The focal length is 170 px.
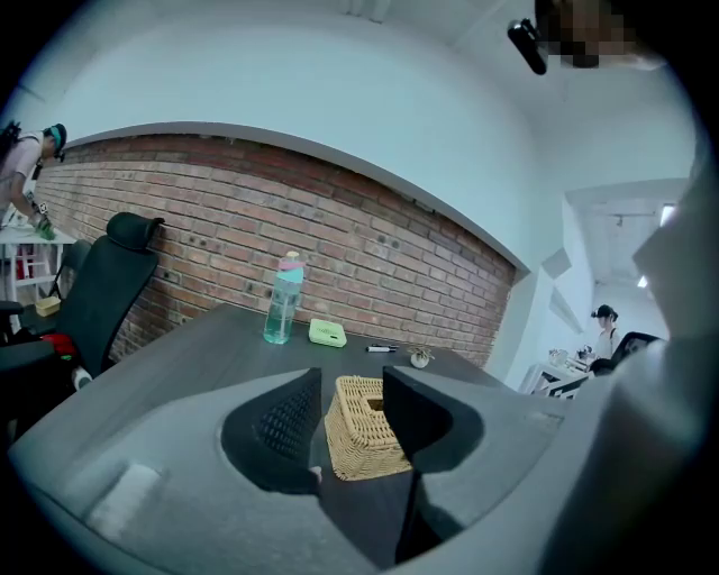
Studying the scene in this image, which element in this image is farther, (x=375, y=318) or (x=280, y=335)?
(x=375, y=318)

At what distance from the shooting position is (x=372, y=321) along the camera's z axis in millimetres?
773

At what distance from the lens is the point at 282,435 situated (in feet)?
0.210

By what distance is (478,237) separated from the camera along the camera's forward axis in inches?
34.51

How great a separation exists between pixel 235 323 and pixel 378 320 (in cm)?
58.2

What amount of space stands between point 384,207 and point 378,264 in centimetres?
26.3

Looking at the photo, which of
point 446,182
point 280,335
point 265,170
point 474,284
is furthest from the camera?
point 474,284

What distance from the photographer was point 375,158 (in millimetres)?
545

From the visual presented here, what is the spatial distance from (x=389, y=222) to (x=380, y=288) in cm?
29.9

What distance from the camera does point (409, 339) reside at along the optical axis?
83.9 cm

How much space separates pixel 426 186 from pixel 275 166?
628 mm

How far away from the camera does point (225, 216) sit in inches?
21.99

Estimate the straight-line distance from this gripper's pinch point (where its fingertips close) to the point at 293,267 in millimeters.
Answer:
400

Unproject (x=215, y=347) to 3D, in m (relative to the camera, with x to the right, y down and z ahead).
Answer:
(-0.345, 0.152, 0.328)

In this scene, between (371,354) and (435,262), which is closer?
(371,354)

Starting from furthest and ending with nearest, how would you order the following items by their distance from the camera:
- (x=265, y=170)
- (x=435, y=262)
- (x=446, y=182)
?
(x=435, y=262) > (x=446, y=182) > (x=265, y=170)

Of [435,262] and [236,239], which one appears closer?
[236,239]

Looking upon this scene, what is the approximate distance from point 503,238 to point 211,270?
1.460m

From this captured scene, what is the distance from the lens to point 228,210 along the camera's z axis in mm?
559

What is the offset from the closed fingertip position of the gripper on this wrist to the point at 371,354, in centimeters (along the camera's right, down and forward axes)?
(4.5, 20.1, 48.5)

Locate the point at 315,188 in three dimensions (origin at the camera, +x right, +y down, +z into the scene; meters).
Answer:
(-0.172, -0.402, 0.634)

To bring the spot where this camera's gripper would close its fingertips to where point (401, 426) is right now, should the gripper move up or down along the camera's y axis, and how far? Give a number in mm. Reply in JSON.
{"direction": "down", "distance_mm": 36}

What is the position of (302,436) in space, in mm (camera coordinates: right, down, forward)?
(-33, 93, 81)

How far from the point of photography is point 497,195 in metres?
0.724

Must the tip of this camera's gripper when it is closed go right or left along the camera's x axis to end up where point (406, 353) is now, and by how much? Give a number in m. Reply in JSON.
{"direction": "right", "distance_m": 0.206}

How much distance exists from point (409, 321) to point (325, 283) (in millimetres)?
460

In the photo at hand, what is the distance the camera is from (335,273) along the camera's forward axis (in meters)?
0.703
